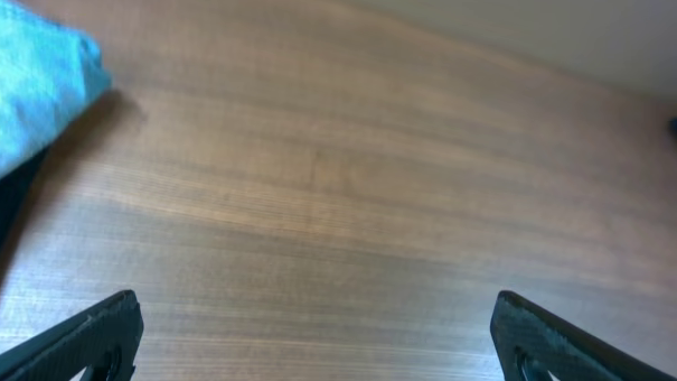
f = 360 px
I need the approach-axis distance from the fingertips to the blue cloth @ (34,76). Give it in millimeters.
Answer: 186 mm
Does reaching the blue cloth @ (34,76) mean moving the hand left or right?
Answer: left
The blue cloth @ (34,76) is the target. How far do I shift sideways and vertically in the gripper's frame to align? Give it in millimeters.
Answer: 200 mm to the left / 27 mm up
